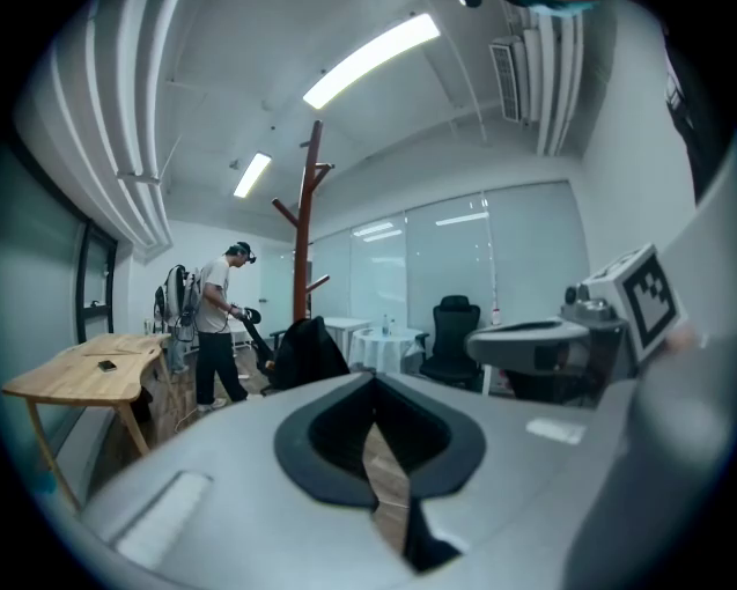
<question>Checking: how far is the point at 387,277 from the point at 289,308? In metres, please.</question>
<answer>Approximately 3.004 m.</answer>
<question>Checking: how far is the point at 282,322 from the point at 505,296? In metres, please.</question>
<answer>Approximately 4.593 m.</answer>
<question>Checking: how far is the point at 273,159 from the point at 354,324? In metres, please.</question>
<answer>Approximately 3.121 m.</answer>
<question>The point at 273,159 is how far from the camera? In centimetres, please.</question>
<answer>Approximately 231.0 cm.</answer>
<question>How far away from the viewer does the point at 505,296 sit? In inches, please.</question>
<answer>Approximately 67.2 in.</answer>
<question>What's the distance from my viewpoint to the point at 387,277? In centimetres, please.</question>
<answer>Approximately 265.9 cm.</answer>
